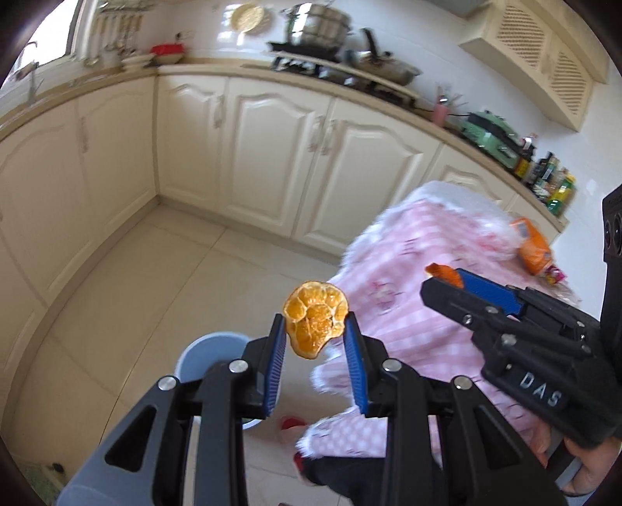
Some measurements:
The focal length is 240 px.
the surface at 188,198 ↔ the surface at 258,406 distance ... 127cm
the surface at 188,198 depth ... 110cm
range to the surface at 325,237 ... 109cm
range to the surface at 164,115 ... 80cm
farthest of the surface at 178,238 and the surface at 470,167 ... the surface at 178,238
